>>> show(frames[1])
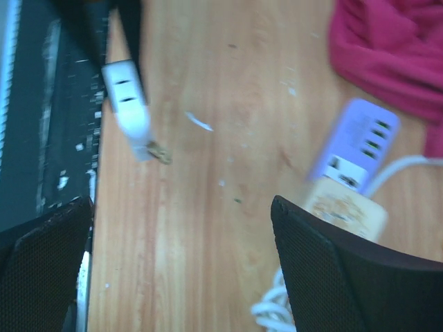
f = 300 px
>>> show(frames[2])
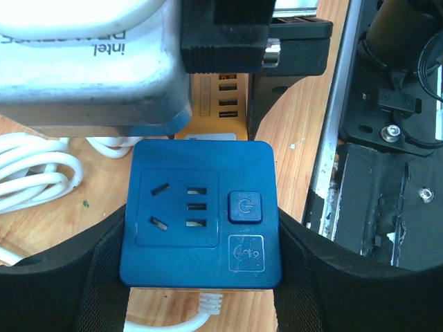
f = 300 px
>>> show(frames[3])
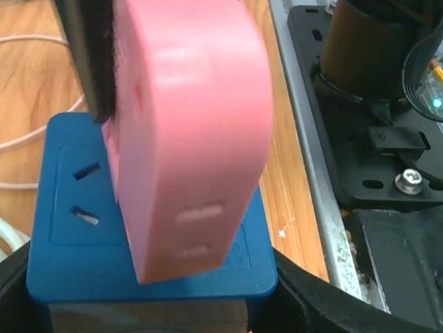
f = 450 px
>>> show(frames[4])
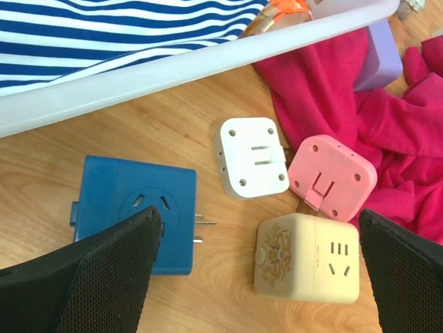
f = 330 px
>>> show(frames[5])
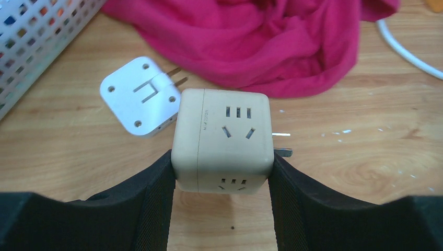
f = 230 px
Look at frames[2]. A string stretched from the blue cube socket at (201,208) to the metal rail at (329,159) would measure 156mm.
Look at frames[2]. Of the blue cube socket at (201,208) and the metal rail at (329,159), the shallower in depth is the blue cube socket.
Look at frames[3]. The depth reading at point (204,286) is 99mm.
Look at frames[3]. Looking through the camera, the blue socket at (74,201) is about 107mm away.
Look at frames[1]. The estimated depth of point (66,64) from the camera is 338mm.
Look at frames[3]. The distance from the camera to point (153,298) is 96mm.
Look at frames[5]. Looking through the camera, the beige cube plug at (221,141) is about 123mm away.
